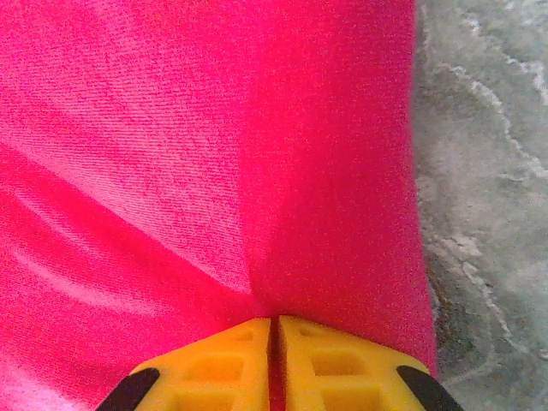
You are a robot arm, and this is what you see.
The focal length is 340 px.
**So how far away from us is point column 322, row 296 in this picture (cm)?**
Approximately 8.0cm.

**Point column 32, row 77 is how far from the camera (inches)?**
Approximately 3.7in.

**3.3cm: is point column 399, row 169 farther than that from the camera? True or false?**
true

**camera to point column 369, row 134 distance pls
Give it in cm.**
Looks like 6.9cm.

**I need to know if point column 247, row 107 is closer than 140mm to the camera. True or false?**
true

